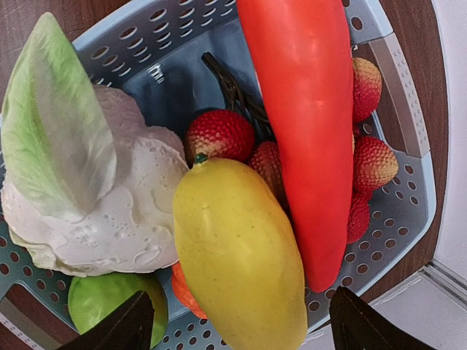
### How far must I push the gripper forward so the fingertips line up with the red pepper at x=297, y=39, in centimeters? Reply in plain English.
Along the gripper's pointing direction, the red pepper at x=297, y=39 lies ahead of the fingertips by 2.7 centimeters.

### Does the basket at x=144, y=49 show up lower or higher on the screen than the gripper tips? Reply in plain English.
In the photo, the basket at x=144, y=49 appears higher than the gripper tips.

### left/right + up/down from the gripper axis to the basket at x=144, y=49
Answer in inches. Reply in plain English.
To center the basket at x=144, y=49 on the tool axis, the gripper moves 2.1 inches left and 4.0 inches up.

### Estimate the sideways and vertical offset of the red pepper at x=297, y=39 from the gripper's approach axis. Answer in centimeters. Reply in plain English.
Aligning the claw with the red pepper at x=297, y=39 in gripper coordinates takes 2.0 centimeters right and 9.9 centimeters up.

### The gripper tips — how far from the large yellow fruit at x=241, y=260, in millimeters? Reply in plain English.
Distance from the claw tips to the large yellow fruit at x=241, y=260 is estimated at 25 millimeters.

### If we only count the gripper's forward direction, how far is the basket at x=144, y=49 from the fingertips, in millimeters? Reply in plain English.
The approach-axis offset between the TCP and the basket at x=144, y=49 is 73 millimeters.

